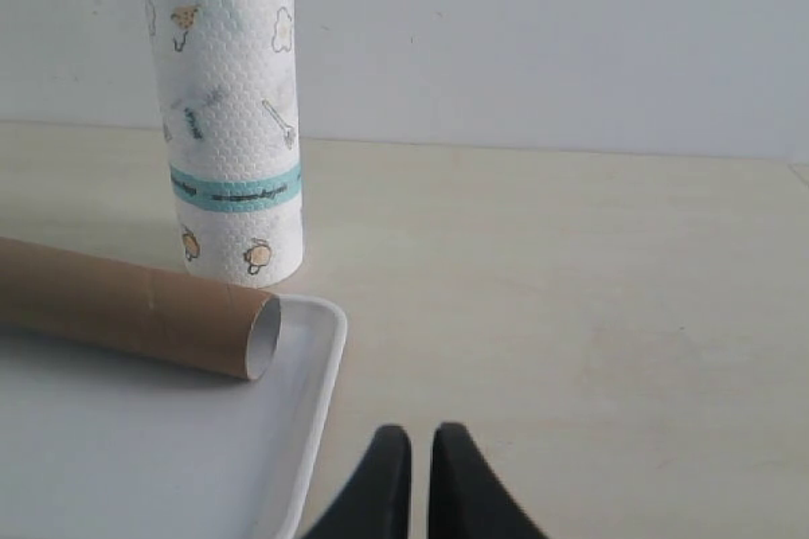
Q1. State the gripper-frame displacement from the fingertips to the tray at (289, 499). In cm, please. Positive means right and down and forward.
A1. [-6, +13, +16]

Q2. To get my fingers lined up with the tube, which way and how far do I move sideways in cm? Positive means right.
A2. -15

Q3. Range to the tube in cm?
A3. 36

